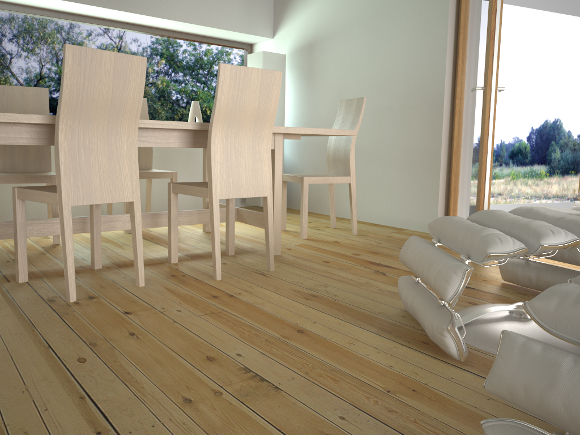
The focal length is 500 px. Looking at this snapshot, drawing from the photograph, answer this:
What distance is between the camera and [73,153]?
204 cm

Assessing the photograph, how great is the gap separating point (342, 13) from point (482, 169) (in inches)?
90.1

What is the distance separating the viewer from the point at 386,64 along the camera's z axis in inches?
164

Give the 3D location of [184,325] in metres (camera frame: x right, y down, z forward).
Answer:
(-0.38, 0.44, 1.80)

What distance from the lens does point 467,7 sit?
3529 millimetres

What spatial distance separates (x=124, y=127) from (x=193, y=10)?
2991mm

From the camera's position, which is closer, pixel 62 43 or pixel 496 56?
pixel 496 56

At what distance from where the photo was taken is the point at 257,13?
5.21 m

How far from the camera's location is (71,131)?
202 cm

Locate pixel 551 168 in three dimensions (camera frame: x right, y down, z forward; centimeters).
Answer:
(1139, -148, 2183)

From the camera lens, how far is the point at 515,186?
21.1 meters

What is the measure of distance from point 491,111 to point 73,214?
338 cm

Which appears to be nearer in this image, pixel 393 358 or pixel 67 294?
pixel 393 358

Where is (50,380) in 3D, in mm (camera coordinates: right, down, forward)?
(-653, 484, 1367)

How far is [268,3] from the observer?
5.28m

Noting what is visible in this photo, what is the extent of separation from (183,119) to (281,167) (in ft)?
8.73

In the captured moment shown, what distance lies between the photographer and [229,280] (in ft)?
7.91

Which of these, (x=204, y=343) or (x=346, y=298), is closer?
(x=204, y=343)

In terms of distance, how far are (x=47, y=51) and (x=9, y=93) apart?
48.3 inches

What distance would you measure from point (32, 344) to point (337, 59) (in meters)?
3.70

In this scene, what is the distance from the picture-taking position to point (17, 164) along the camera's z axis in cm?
338

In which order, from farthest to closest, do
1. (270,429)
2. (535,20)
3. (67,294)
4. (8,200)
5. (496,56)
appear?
1. (535,20)
2. (8,200)
3. (496,56)
4. (67,294)
5. (270,429)

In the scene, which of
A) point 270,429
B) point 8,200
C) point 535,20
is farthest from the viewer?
point 535,20
